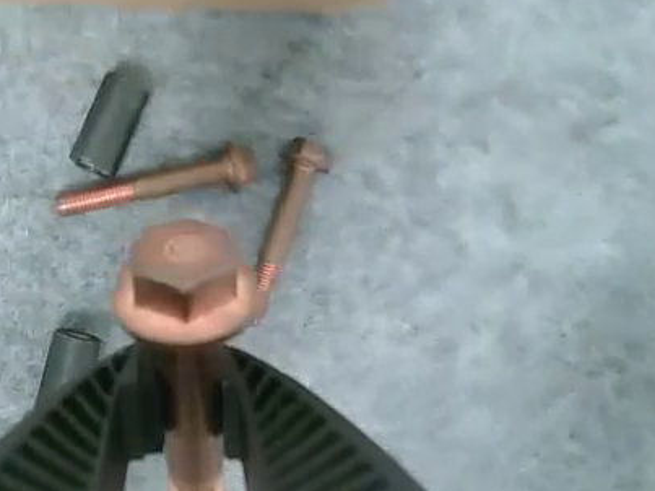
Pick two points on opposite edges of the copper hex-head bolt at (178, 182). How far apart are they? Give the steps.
True size: about 7.2 cm
Edge pixels: (66, 215), (254, 160)
Size in pixels = sqrt((254 - 66)^2 + (215 - 160)^2) = 196 px
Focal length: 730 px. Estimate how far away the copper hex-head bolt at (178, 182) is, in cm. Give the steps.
Distance = focal length * true size / size in pixels = 730 * 7.2 / 196 = 26.8 cm
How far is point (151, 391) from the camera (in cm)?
11.3
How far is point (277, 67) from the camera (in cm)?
28.9
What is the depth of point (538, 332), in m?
0.324
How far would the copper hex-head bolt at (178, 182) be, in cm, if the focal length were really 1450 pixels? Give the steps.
Distance = focal length * true size / size in pixels = 1450 * 7.2 / 196 = 53.3 cm
